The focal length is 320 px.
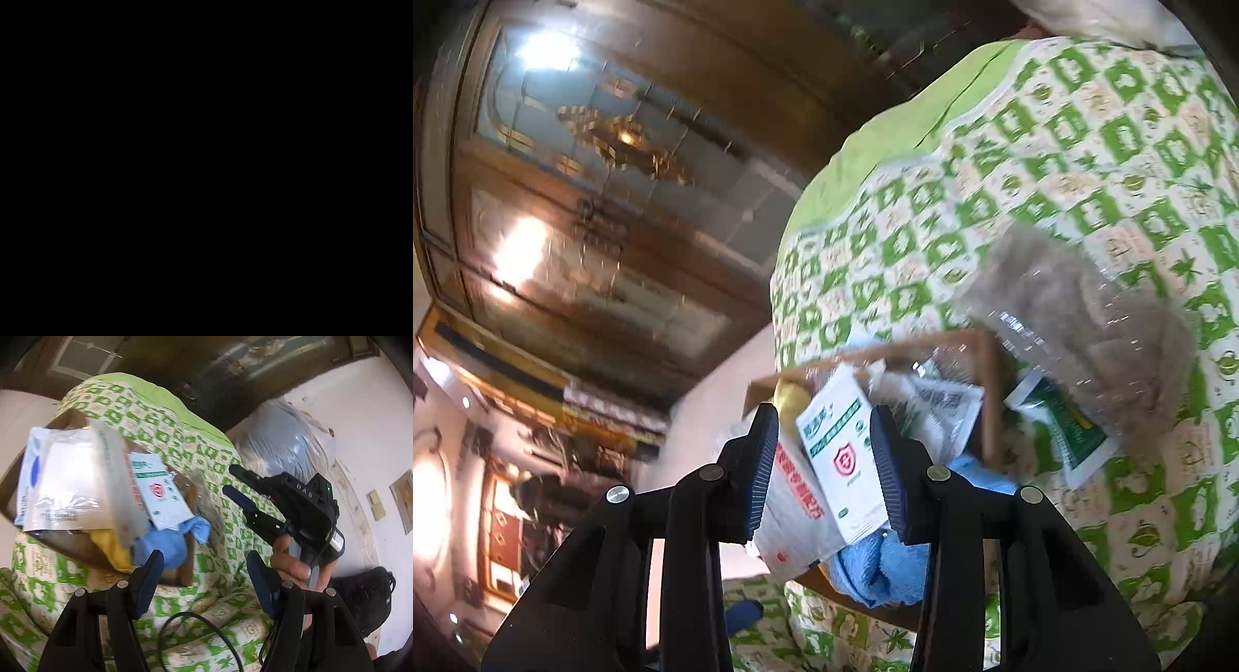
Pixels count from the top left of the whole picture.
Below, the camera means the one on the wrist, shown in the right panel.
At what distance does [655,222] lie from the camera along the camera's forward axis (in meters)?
1.047

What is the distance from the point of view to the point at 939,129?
0.294 m

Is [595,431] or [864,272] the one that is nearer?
[864,272]

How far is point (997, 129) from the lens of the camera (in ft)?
0.776

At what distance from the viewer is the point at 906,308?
276 mm

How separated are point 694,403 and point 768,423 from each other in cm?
211.5

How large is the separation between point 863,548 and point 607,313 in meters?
1.773

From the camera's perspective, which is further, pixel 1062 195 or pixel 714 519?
pixel 1062 195

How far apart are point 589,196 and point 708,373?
1320 mm

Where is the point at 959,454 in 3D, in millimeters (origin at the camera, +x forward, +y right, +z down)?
(169, 82, 68)

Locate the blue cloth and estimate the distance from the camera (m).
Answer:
[878,569], 0.151 m

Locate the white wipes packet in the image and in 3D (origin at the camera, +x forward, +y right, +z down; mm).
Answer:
[847, 461], at (198, 17, 79)

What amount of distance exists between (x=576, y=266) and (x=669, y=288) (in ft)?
1.658

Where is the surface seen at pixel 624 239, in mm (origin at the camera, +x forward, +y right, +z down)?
(1084, -811, -410)

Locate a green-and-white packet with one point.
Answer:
(1063,429)

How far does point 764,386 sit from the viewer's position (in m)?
0.393

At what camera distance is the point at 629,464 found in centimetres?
268.8

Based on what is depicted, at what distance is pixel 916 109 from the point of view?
346 mm

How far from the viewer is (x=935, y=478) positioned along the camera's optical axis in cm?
7.3

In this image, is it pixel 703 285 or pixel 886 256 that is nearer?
pixel 886 256
